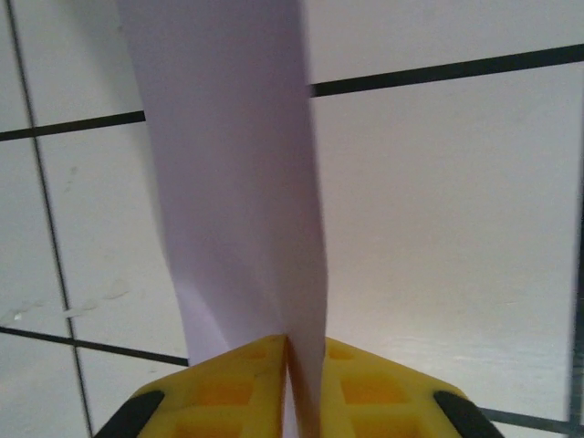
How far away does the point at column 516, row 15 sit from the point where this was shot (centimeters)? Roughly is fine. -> 9 cm
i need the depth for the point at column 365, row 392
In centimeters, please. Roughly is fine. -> 7 cm
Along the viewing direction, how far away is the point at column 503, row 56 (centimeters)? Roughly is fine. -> 9 cm
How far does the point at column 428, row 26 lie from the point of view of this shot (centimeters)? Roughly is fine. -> 9 cm
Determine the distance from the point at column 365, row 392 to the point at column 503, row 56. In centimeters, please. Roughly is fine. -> 9 cm
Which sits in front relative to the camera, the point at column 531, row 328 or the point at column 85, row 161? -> the point at column 531, row 328
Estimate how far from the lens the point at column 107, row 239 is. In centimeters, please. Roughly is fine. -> 15 cm
